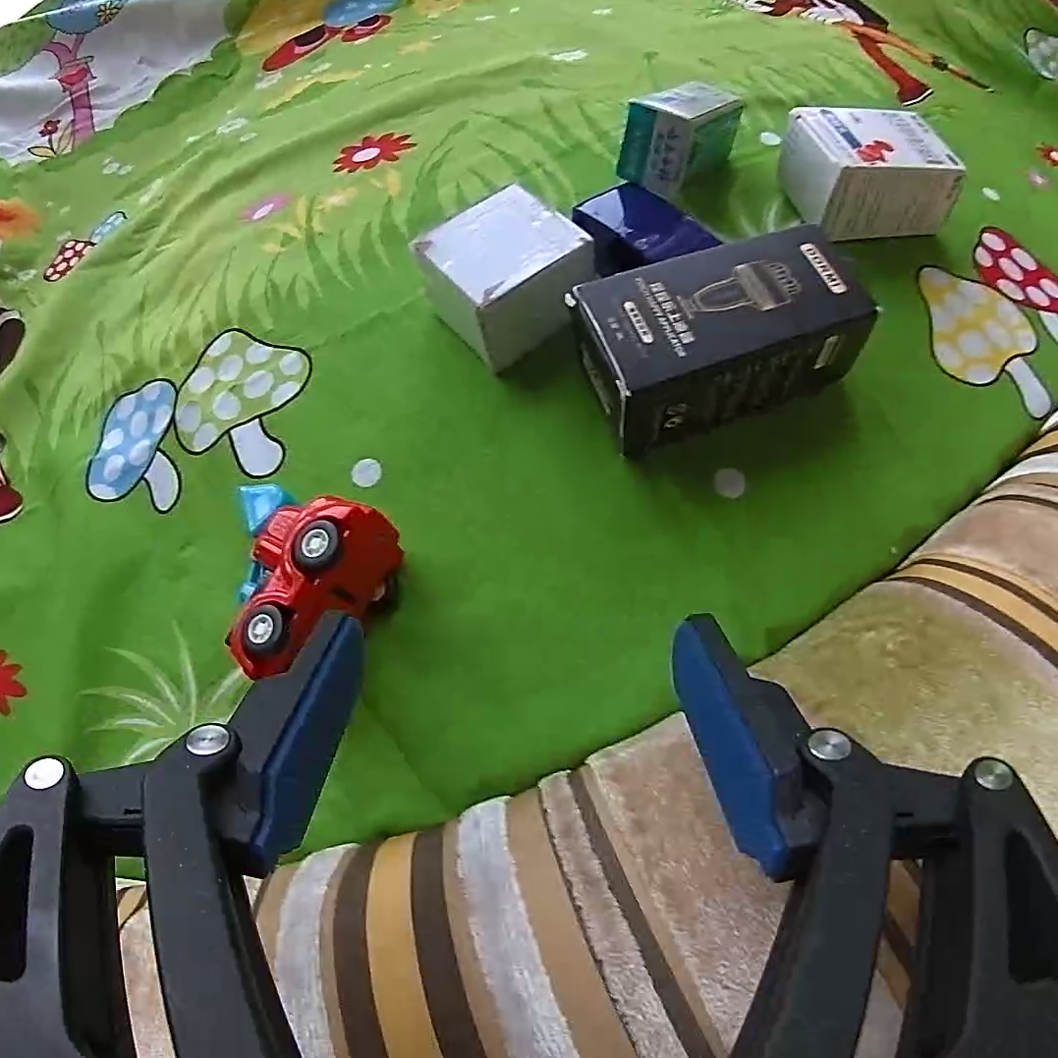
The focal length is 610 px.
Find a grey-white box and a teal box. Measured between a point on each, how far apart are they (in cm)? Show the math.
Grey-white box: pixel (501, 273), depth ≈ 17.3 cm
Teal box: pixel (677, 138), depth ≈ 17.7 cm
Gap in the image plane ≈ 7.9 cm
Depth gap = 17.7 − 17.3 = 0.4 cm
Straight-line distance = √(gap in the image plane² + depth gap²) = √(7.9² + 0.4²) = 7.9 cm
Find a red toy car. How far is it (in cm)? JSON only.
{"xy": [315, 584], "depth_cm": 14.2}
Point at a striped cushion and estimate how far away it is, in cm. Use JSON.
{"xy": [967, 715], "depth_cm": 8.7}
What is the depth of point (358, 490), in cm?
18.6
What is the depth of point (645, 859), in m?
0.093
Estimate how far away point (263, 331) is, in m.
0.219
